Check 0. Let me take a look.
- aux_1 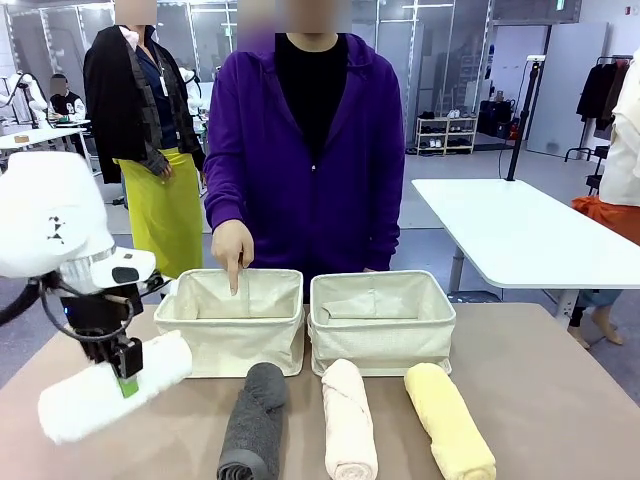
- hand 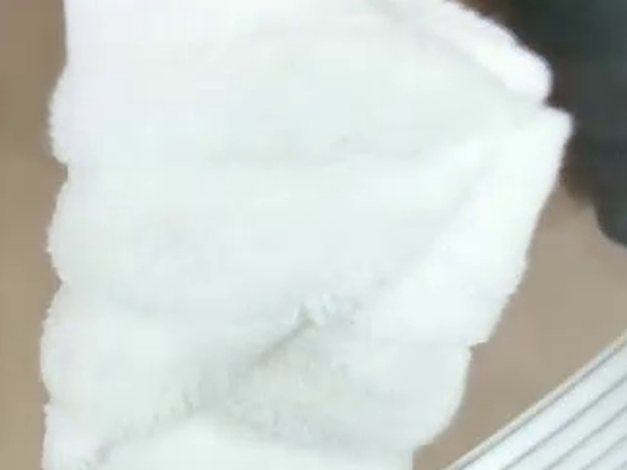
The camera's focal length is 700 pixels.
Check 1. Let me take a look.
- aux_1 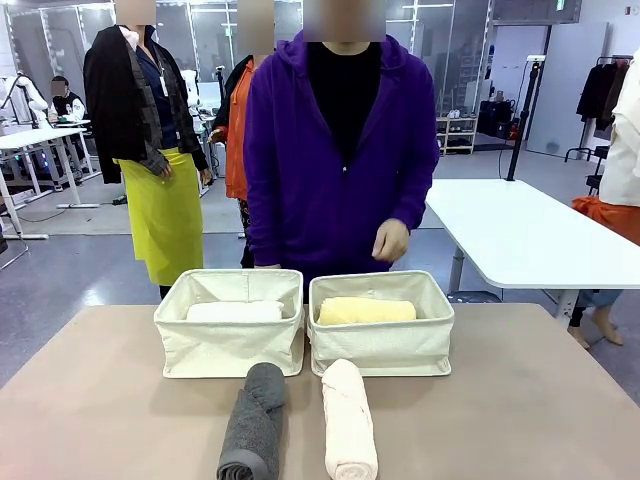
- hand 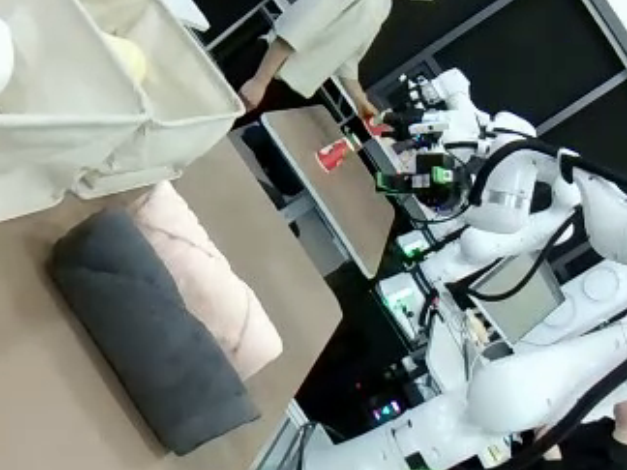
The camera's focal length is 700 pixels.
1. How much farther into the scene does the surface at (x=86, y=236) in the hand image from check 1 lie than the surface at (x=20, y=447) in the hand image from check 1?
~12.2 cm.
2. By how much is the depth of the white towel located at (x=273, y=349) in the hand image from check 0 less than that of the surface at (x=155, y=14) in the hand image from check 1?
80.1 cm.
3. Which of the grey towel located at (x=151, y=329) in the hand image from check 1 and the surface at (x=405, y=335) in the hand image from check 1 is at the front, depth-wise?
The grey towel located at (x=151, y=329) in the hand image from check 1.
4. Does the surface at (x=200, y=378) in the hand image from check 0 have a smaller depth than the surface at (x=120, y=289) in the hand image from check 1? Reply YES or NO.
YES.
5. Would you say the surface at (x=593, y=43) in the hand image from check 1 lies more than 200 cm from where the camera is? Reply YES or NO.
YES.
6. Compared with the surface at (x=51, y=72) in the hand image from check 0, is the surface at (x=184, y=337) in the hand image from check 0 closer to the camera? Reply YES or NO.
YES.
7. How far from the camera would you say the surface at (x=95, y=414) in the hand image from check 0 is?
~9.2 cm.
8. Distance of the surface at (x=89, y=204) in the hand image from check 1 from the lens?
~68.3 cm.
